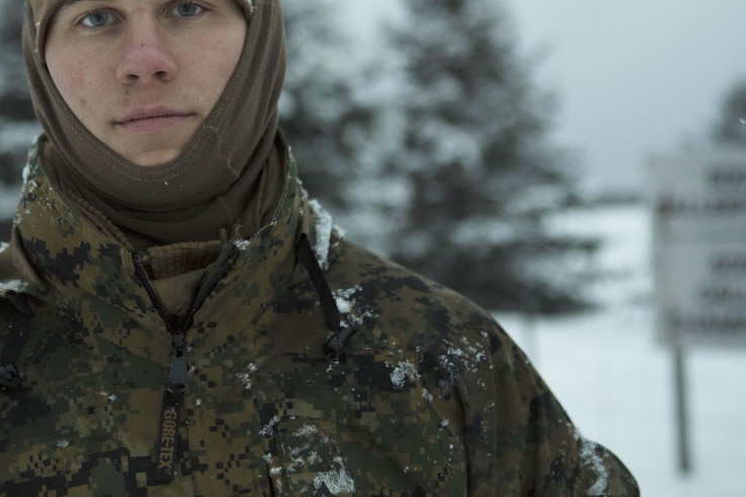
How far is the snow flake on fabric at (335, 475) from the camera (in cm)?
113.9
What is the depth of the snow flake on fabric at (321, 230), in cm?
125.1
